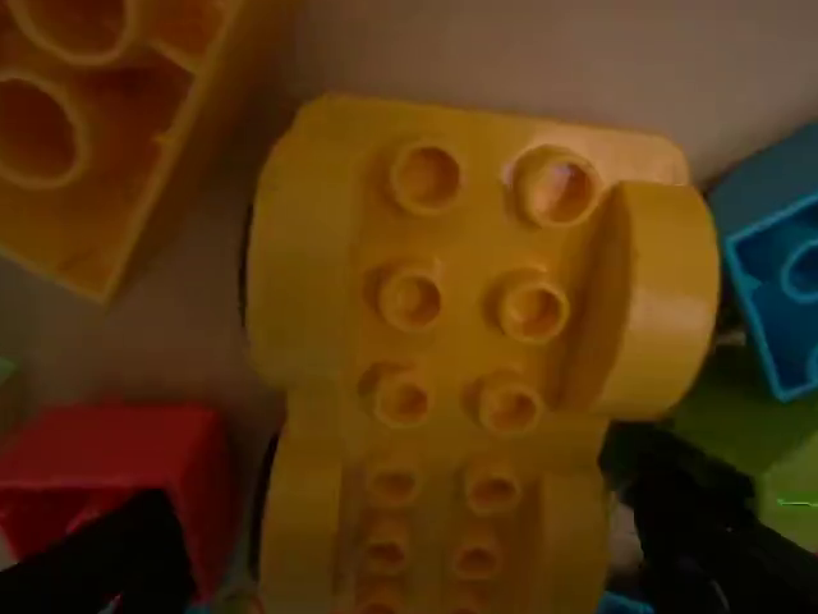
Check the distance from my fingertips to the red block at pixel <155, 467>. Measure in inches. Number only. -> 1.8
how far left right up down to get on the upturned yellow brick at pixel <129, 115>
Measure in inches. Number only. Use signs: + is right and down. -> (-1.4, -2.7)
side-to-side offset of the blue block at pixel <770, 244> from fingertips
Measure in inches. Number only. Count right as positive. -> 1.9
on the wrist cam picture how far up or down is the blue block at pixel <770, 244> from where the fingers aim
Measure in inches. Number only. Count down as positive. -> -2.0
